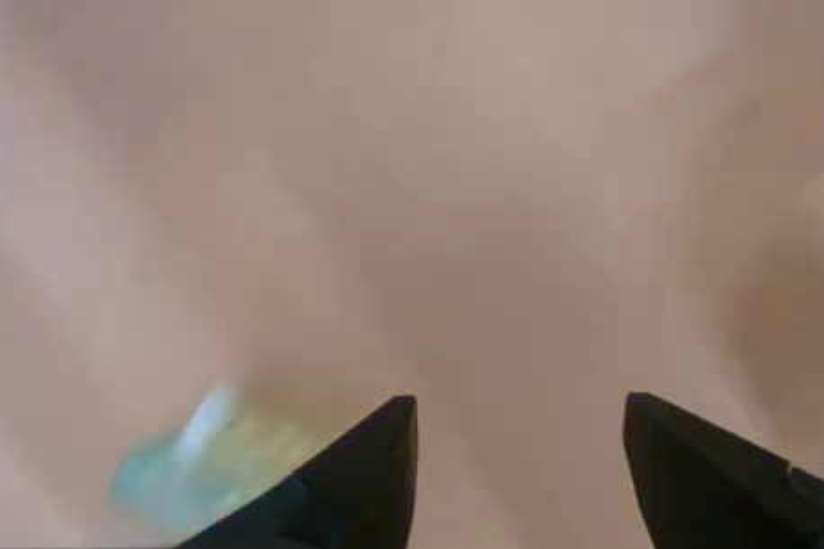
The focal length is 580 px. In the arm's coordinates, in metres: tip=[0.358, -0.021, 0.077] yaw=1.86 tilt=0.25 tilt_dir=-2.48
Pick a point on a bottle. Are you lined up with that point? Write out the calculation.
Bottle: at (207, 461)
Where the gripper would land: (527, 348)
Error right in the image ≈ -0.111 m
Error up in the image ≈ -0.042 m
Image right, in the arm's axes = (cos(yaw), sin(yaw)) = (cos(1.86), sin(1.86)) = (-0.285, 0.958)
Image up, in the arm's axes = (-sin(yaw), cos(yaw)) = (-0.958, -0.285)
Move = error right × image right + error up × image up = -0.111 × (-0.285, 0.958) + (-0.042) × (-0.958, -0.285) = (0.072, -0.094) m
New position = tip + move = (0.358, -0.021) + (0.072, -0.094) = (0.430, -0.115) m
Distance to move = √(0.072² + (-0.094)²) = 0.118 m
Lined up (within 0.02 m)? 0.118 ≥ 0.02, so no
